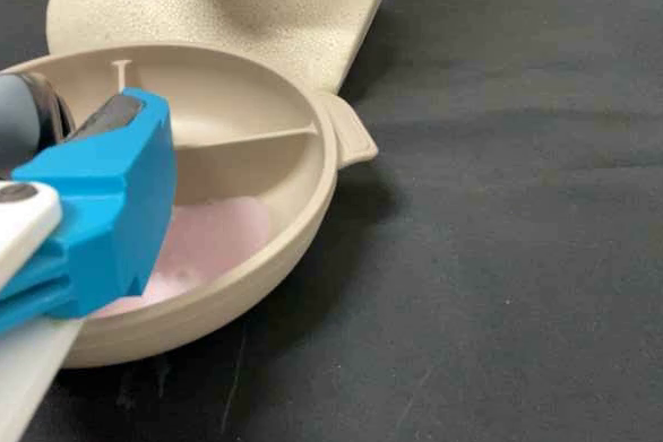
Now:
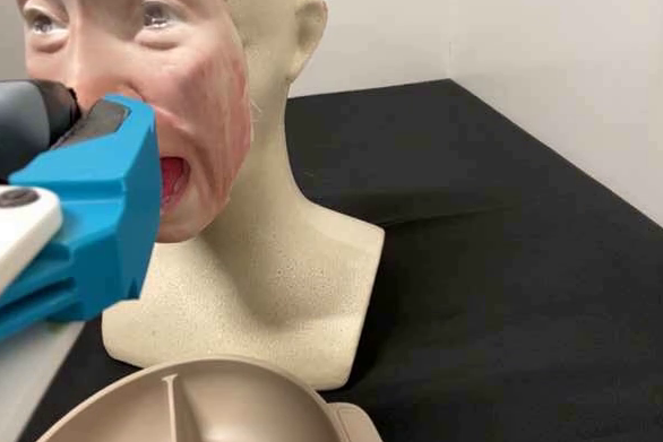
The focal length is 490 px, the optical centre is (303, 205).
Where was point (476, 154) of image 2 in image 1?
out of view
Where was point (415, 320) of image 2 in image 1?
[416, 64]
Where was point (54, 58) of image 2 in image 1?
out of view
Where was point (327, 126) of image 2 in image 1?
out of view
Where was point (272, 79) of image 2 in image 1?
out of view
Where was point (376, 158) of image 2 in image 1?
out of view
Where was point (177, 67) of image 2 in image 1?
out of view
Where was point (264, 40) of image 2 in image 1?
out of view
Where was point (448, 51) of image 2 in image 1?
out of view
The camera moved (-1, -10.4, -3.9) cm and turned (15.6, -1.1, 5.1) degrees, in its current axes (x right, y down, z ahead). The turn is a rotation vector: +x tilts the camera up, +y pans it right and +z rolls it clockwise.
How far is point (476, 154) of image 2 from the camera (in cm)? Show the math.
In image 1: out of view, so can't triangulate
Depth by eye: about 68.3 cm
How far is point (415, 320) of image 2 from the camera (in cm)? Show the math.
In image 1: (416, 64)
Lens distortion: small
Corrected for the turn = (416, 64) rotated by (-15.6, 1.1, -5.1) degrees = (414, 191)
Shift in y = 191 - 320 = -129 px
Pixels from centre = 191 - 205 = -14 px
Depth = (focal length * move down - pixels from centre * move ahead) / shift = (490 * (-10.4) - (-14) * (-3.9)) / (-129) = (-5096 - 54.6) / (-129) = -5150.6 / (-129) = 39.9 cm
